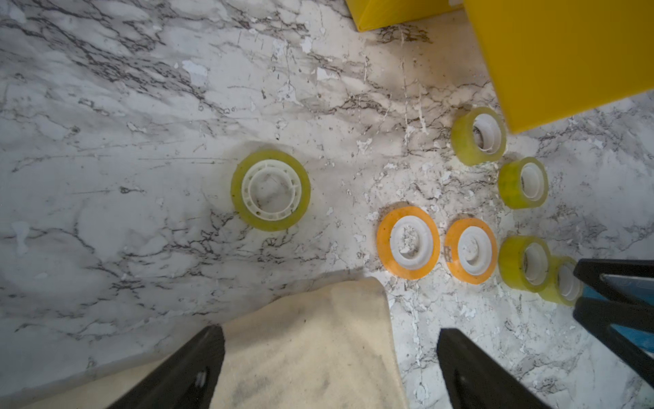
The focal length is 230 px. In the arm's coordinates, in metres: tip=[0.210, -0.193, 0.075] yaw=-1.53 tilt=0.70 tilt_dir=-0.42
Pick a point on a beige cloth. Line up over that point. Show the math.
Beige cloth: at (310, 351)
Where the gripper would land: (300, 306)
Offset right in the image ≈ 0.008 m
Offset up in the image ≈ -0.028 m
Image right, in the arm's axes = (cos(yaw), sin(yaw)) = (cos(-1.53), sin(-1.53)) = (0.041, -0.999)
Image up, in the arm's axes = (-sin(yaw), cos(yaw)) = (0.999, 0.041)
Move = offset right × image right + offset up × image up = 0.008 × (0.041, -0.999) + (-0.028) × (0.999, 0.041) = (-0.028, -0.009) m
Goal = tip + move = (0.210, -0.193) + (-0.028, -0.009) = (0.182, -0.202) m
Length of the move = √((-0.028)² + (-0.009)²) = 0.029 m
Lined up before moving (within 0.02 m)? 0.029 ≥ 0.02, so no
